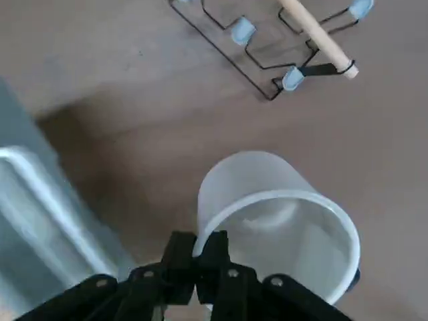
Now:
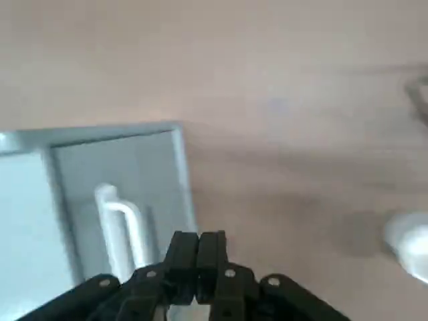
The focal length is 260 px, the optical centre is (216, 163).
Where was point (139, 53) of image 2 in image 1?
out of view
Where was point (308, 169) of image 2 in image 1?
[119, 122]
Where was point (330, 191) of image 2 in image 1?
[149, 137]
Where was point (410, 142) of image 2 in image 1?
[196, 61]
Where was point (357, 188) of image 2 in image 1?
[172, 124]
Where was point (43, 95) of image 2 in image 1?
out of view
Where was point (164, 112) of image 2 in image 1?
out of view
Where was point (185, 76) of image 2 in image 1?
out of view
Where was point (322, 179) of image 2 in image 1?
[137, 127]
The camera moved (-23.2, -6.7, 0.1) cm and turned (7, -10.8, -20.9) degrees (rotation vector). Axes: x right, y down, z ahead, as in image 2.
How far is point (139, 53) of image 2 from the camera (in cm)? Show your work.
In image 1: out of view, so can't triangulate
Depth ≈ 52.3 cm
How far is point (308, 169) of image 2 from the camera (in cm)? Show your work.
In image 1: (119, 122)
Lens distortion: small
Corrected for the turn = (119, 122) rotated by (-7, 10.8, 20.9) degrees = (186, 133)
Disparity in x = 186 - 308 = -122 px
Pixels from centre = 186 - 216 = -30 px
Depth = (focal length × move right - pixels from centre × move ahead) / disparity = (260 × (-23.2) - (-30) × 0.1) / (-122) = (-6032 - (-3)) / (-122) = -6029 / (-122) = 49.4 cm
